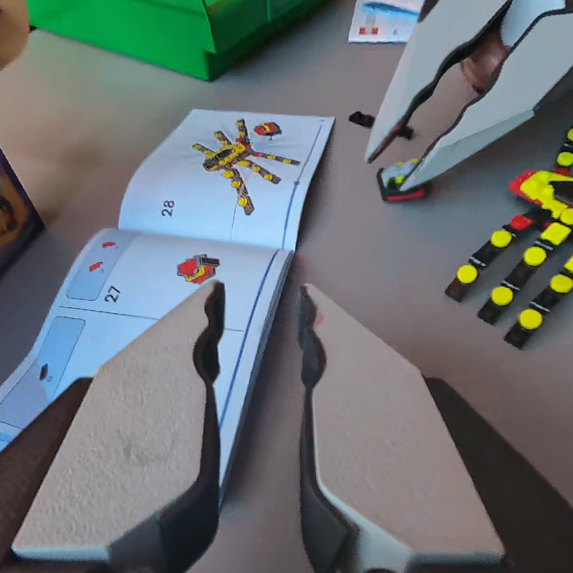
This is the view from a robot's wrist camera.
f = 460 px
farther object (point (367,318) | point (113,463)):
Point (367,318)
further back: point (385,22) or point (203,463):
Point (385,22)
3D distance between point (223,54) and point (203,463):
0.359 m
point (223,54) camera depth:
0.368 m
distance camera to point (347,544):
0.066 m
